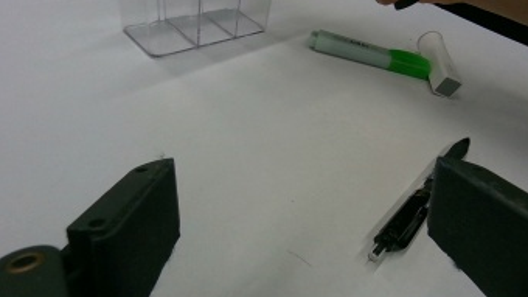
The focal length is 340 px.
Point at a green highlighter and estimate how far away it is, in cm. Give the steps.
Location: (402, 62)
Opposite edges: (310, 38), (430, 69)
Apparent size = sqrt((430 - 310)^2 + (69 - 38)^2) = 124 px
Real size: about 12.1 cm
Depth = focal length * real size / apparent size = 340 * 12.1 / 124 = 33.2 cm
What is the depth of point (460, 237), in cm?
8.6
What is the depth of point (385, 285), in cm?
17.0
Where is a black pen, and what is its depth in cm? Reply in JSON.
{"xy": [395, 235], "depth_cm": 18.3}
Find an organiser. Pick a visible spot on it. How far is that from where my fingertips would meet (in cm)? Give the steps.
Where the fingertips would meet: at (306, 175), depth: about 11.4 cm
Organiser: at (191, 6), depth: about 26.4 cm
Forward = object depth - fingertip depth = 26.4 - 11.4 = 15.0 cm
Right of the fingertips: about -7.7 cm
Down from the fingertips: about -12.2 cm
Distance = sqrt(forward^2 + right^2 + down^2) = sqrt(15.0^2 + (-7.7)^2 + (-12.2)^2) = 20.8 cm
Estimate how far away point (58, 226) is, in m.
0.159
